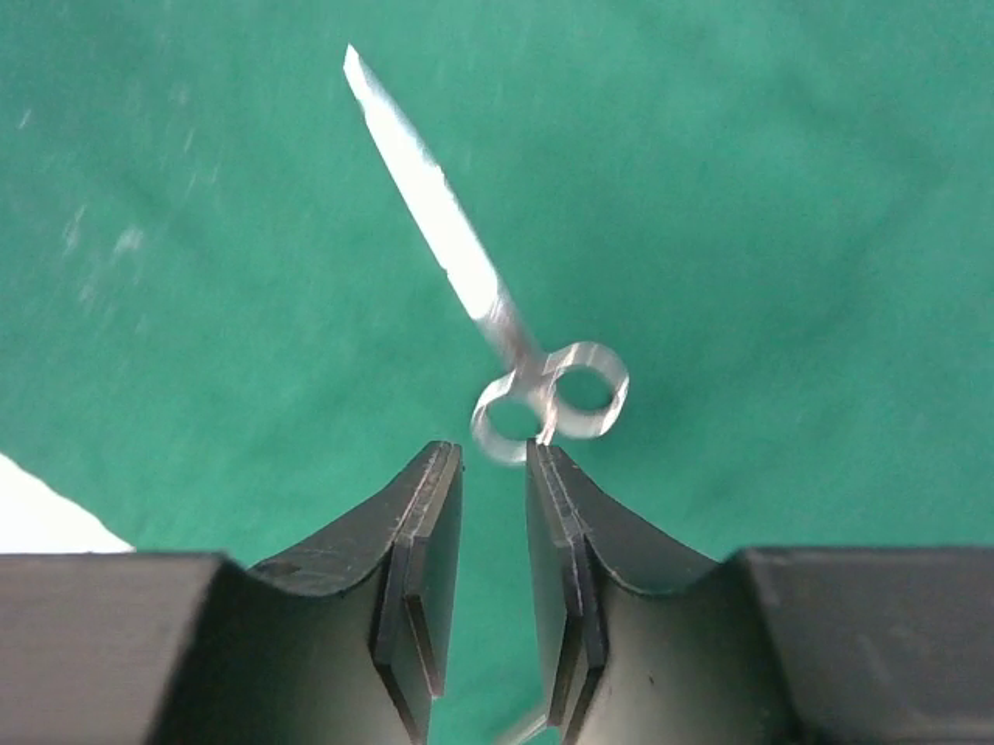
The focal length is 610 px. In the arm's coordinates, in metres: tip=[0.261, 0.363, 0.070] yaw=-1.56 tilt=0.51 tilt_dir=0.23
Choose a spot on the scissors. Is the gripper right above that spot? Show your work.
Scissors: at (533, 368)
Where the gripper would land: (505, 364)
Error right in the image: about 0.009 m
Error up in the image: about -0.001 m
Image right, in the arm's axes = (cos(yaw), sin(yaw)) = (cos(-1.56), sin(-1.56)) = (0.011, -1.000)
Image up, in the arm's axes = (-sin(yaw), cos(yaw)) = (1.000, 0.011)
Move = error right * image right + error up * image up = 0.009 * (0.011, -1.000) + (-0.001) * (1.000, 0.011) = (-0.001, -0.009) m
Target = tip + move = (0.261, 0.363) + (-0.001, -0.009) = (0.260, 0.354) m
Distance to move = sqrt((-0.001)^2 + (-0.009)^2) = 0.009 m
Lined up (within 0.02 m)? 0.009 < 0.02, so yes
